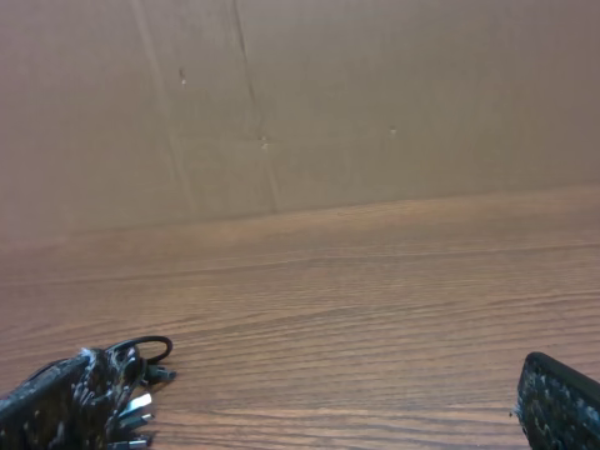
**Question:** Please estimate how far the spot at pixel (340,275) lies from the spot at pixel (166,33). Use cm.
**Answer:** 41.0 cm

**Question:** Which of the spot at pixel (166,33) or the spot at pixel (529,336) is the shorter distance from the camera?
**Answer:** The spot at pixel (529,336)

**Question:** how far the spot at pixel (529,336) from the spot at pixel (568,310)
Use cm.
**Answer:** 5.2 cm

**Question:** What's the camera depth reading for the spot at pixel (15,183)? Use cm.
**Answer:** 71.9 cm

